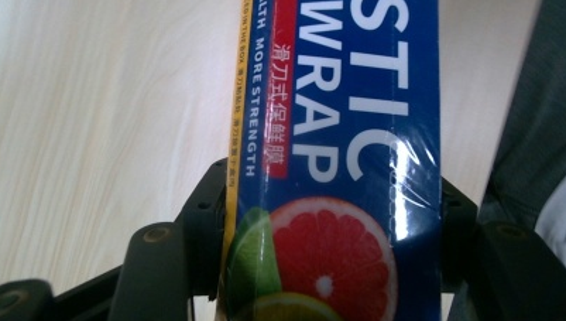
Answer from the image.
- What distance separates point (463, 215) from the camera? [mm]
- 71 millimetres
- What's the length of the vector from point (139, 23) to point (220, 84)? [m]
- 0.069 metres
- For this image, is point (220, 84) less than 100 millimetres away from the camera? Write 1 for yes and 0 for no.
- 0
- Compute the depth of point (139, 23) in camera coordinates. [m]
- 0.211 metres
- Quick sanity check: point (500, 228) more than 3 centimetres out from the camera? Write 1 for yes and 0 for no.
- 1
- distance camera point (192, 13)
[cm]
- 21.3 centimetres
